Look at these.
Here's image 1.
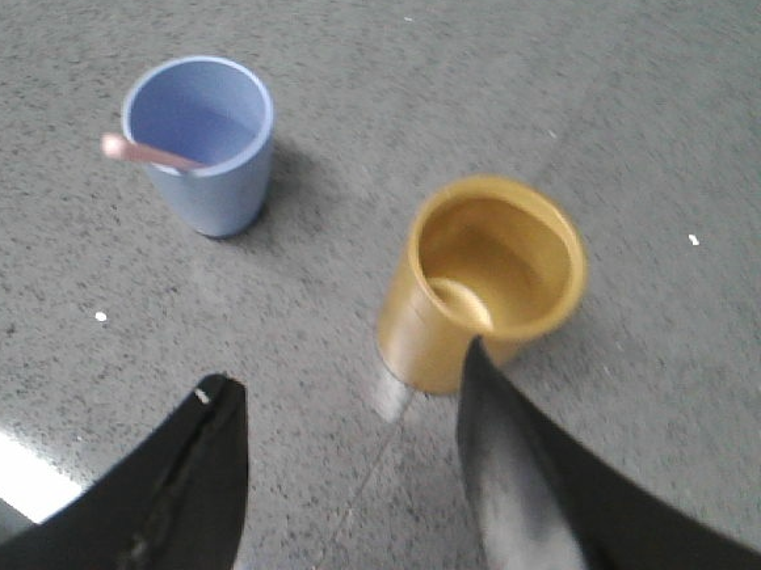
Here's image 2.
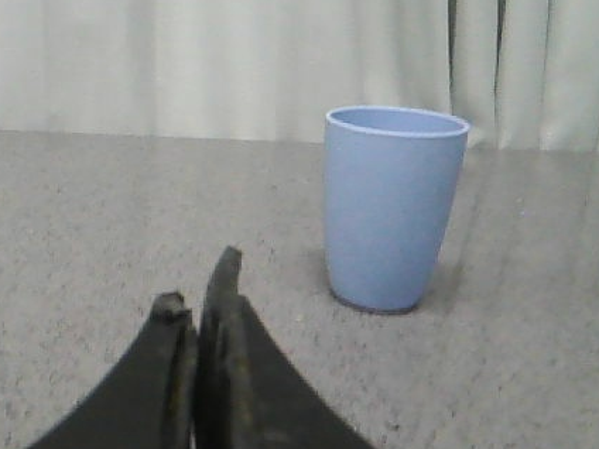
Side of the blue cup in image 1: left.
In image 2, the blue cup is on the right.
